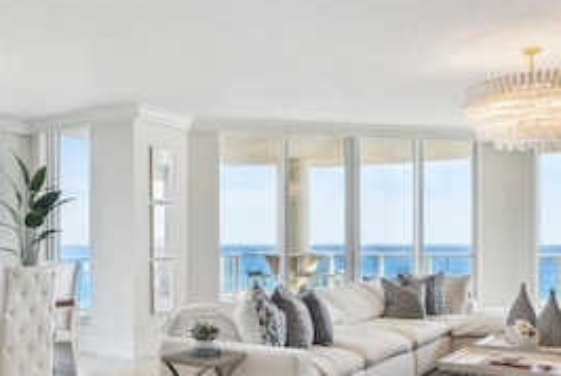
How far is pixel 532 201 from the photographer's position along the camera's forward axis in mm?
8291

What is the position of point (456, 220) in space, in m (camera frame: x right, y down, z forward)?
(2.34, 0.47, 8.51)

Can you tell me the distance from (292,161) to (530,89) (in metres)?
4.10

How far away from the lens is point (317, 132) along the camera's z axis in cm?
790

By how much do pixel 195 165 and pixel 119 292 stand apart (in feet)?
5.91

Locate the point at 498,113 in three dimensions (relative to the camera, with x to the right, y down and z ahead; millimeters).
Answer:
(1543, -511, 4616)

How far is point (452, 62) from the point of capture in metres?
5.17

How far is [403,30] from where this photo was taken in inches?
173

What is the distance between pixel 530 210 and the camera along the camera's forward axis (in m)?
8.29

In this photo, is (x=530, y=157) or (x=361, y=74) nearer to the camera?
(x=361, y=74)

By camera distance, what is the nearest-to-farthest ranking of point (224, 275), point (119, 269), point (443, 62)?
point (443, 62)
point (119, 269)
point (224, 275)

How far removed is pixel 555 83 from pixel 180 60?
2719 millimetres

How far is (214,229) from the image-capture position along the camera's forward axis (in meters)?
7.49

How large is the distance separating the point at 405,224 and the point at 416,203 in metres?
0.31

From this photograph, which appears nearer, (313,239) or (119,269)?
(119,269)

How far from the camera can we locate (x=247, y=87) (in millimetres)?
5977

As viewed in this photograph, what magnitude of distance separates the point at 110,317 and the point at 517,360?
413 cm

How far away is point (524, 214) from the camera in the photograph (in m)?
8.31

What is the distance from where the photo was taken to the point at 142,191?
261 inches

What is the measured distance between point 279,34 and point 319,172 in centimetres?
392

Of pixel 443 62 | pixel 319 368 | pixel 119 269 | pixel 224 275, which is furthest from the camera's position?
pixel 224 275

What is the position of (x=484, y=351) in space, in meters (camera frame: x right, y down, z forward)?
(1.57, 1.28, 4.83)
